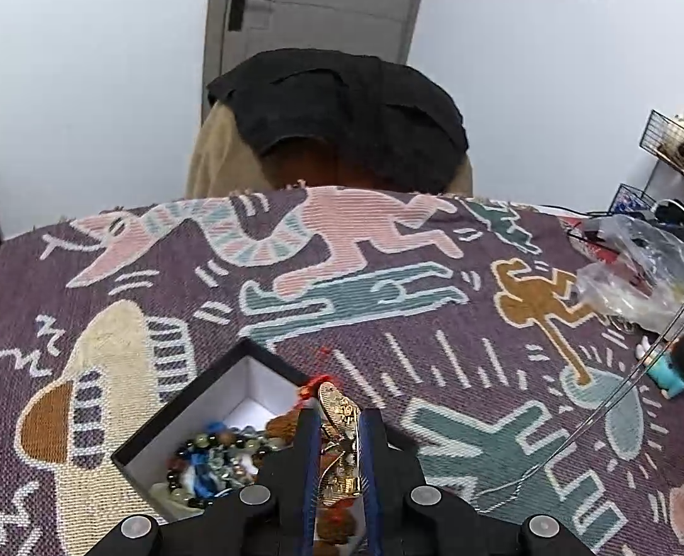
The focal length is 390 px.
Prompt: What's the camera depth reading for the point at (281, 240), in mm? Tell me briefly.
Response: Its depth is about 404mm.

Prompt: What's the camera depth reading for the point at (38, 267), in mm? Tell me briefly.
Response: Its depth is about 304mm.

Prompt: What's the camera depth reading for the point at (593, 441), in mm? Tell me briefly.
Response: Its depth is about 261mm.

Prompt: What's the camera depth reading for the point at (382, 540), in mm? Tell me briefly.
Response: Its depth is about 62mm.

Prompt: What's the camera depth reading for the point at (636, 221), in mm? Tell me briefly.
Response: Its depth is about 447mm.

